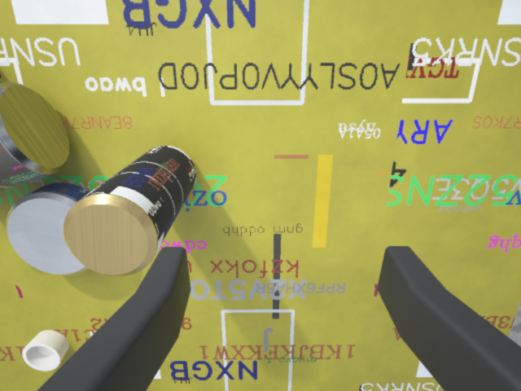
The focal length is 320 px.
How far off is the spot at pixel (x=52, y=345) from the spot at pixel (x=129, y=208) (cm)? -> 29 centimetres
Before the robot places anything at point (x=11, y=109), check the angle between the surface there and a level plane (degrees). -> 90 deg
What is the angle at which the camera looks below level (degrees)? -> 69 deg
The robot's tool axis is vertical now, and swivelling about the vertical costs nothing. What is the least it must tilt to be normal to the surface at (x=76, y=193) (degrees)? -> 90 deg
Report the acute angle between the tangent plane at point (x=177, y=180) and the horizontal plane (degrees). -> 90 deg
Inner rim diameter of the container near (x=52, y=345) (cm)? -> 3 centimetres
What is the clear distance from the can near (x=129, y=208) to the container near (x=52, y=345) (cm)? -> 21 centimetres
